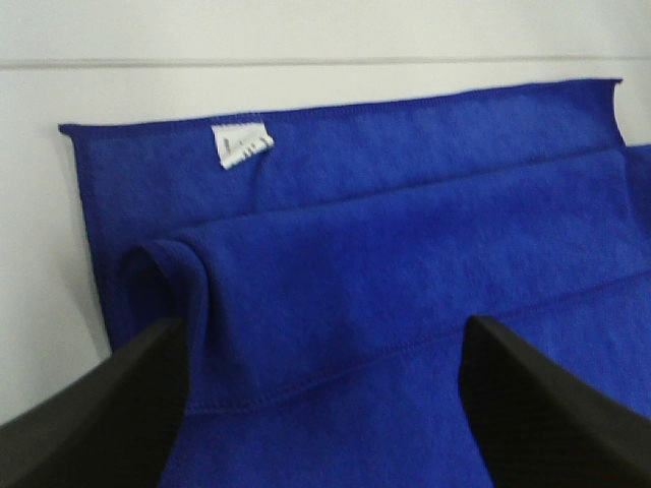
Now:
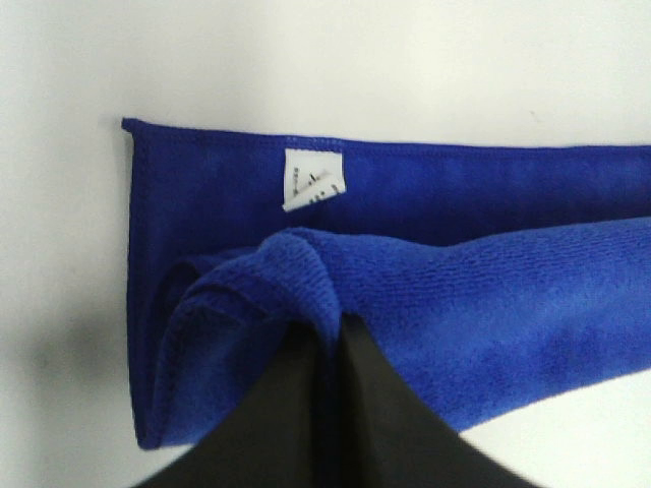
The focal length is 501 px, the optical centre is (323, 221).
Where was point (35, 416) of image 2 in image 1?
out of view
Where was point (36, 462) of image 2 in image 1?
out of view
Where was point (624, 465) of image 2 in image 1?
out of view
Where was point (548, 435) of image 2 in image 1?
out of view
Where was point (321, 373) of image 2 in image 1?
on the gripper
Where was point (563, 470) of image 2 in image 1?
out of view
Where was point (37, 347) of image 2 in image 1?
out of view
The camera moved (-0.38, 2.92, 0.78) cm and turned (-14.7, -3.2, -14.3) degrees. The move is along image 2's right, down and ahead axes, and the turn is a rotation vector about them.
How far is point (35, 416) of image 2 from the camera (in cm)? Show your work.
Same point in image 1: out of view, so can't triangulate
Depth by eye ≈ 16.9 cm
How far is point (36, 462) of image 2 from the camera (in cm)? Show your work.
Same point in image 1: out of view, so can't triangulate
Depth by eye ≈ 16.9 cm
